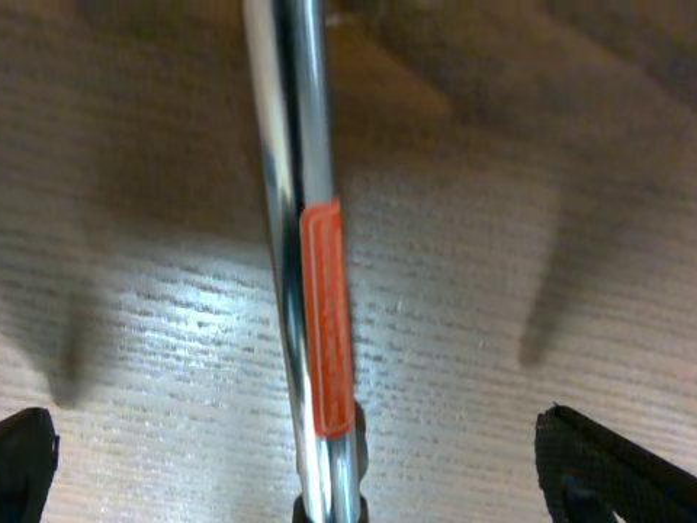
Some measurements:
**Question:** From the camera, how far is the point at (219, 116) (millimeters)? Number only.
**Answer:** 75

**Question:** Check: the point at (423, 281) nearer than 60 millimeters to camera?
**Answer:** no

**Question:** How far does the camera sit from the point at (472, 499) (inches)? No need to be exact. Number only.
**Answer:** 5

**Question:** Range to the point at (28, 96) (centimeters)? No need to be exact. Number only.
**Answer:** 7

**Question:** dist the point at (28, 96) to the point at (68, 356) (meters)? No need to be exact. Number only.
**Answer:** 0.05

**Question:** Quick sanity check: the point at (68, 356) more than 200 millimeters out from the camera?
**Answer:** no

